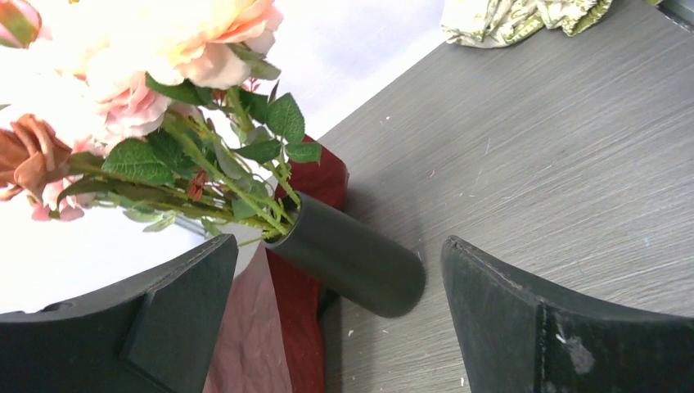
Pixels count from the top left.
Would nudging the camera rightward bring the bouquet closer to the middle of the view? No
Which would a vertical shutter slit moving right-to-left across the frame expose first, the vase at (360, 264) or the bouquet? The vase
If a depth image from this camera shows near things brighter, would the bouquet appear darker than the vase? No
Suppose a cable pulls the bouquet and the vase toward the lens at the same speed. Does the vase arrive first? No
